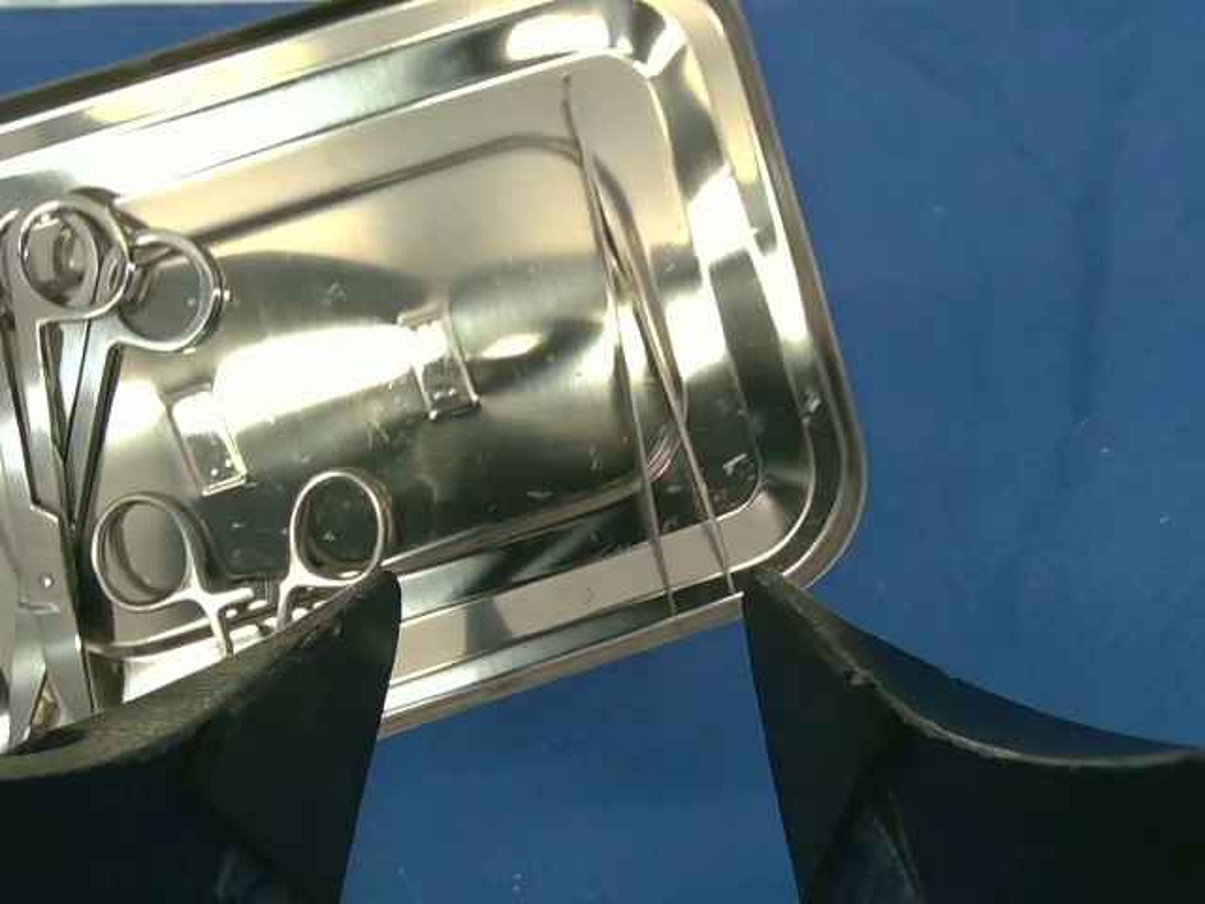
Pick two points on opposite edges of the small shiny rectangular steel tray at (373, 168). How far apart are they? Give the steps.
Real size ≈ 17.8 cm
Edges: (105, 443), (803, 233)
Apparent size = √((803 - 105)² + (443 - 233)²) = 729 px
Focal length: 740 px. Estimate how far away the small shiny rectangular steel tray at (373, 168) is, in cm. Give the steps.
Depth = focal length · real size / apparent size = 740 · 17.8 / 729 = 18.1 cm
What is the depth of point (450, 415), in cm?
18.1
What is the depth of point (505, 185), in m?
0.178
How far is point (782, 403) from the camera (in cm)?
18.6
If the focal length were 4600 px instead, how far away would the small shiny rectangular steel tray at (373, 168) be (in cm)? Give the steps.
Depth = focal length · real size / apparent size = 4600 · 17.8 / 729 = 112.3 cm
